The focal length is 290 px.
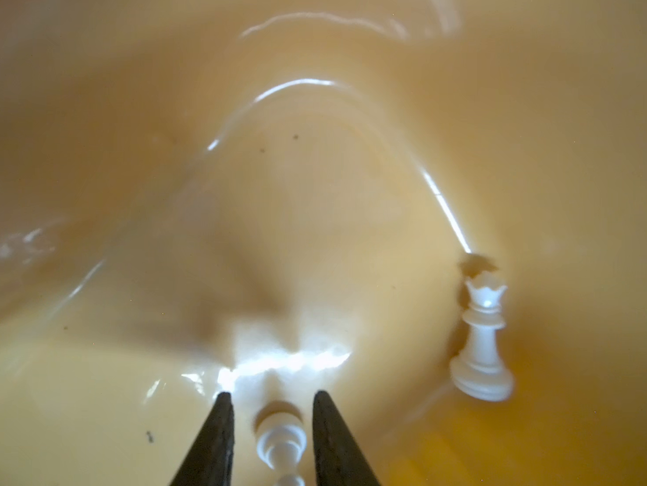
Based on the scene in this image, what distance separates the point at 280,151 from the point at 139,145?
0.135 feet

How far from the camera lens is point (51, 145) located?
0.072 metres

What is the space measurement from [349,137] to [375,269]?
0.145 feet

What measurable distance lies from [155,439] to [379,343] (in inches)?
3.64

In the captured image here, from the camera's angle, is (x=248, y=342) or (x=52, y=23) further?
(x=248, y=342)

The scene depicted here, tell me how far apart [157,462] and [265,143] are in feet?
0.391

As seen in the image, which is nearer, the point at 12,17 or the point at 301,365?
the point at 12,17

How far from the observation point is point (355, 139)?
9.8cm

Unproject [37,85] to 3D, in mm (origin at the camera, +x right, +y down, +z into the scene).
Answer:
(-77, -40, 68)

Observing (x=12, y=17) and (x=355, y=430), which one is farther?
(x=355, y=430)

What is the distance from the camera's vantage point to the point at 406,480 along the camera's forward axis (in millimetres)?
137

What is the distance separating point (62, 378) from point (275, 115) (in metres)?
0.108

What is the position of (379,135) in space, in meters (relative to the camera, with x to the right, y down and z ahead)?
(0.017, -0.033, 0.100)

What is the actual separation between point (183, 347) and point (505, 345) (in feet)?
0.410

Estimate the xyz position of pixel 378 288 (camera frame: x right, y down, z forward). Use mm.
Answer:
(19, 16, 114)

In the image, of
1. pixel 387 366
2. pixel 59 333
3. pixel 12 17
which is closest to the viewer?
pixel 12 17

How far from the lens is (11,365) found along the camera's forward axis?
8.2cm

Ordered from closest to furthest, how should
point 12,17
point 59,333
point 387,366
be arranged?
point 12,17, point 59,333, point 387,366

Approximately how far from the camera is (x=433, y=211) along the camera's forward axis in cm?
11.4

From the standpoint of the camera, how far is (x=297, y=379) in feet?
0.375

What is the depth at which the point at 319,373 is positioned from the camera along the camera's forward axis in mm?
117

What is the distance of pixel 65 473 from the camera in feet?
0.317

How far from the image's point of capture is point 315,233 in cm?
10.0
